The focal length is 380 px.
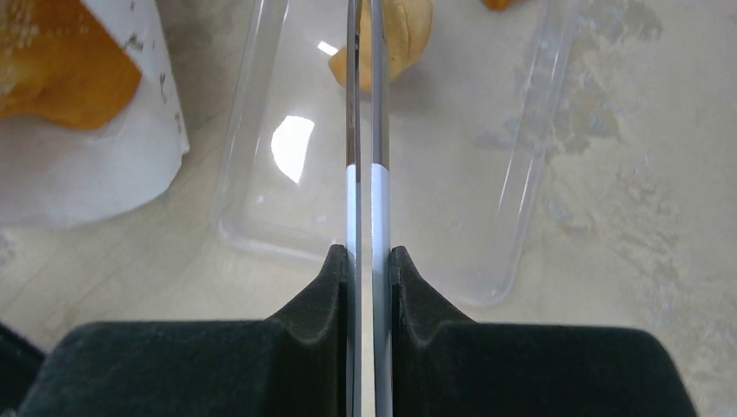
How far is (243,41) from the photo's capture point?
0.31 meters

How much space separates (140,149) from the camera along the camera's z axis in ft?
1.03

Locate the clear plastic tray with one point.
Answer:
(453, 173)

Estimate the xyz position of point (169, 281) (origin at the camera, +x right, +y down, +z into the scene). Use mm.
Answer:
(-178, 59, 322)

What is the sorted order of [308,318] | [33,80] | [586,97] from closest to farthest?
[308,318] < [33,80] < [586,97]

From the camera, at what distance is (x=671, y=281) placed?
303mm

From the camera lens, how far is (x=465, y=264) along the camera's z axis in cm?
31.0

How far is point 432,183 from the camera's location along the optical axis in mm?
307

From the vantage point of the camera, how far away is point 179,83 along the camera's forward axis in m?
0.31

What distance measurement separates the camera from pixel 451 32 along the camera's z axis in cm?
30.0

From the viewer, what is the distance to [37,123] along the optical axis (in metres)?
0.29

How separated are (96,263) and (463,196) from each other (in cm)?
32.2

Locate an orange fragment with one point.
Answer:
(504, 3)

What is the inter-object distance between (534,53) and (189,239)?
0.32m

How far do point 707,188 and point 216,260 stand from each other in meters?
0.41

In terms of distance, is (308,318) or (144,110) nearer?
(308,318)

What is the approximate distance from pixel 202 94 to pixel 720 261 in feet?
1.47

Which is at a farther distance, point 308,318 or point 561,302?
point 561,302

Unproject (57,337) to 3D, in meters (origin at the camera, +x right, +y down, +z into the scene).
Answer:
(-0.282, 0.110, 0.328)

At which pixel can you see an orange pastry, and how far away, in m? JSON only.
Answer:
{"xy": [62, 78], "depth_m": 0.243}
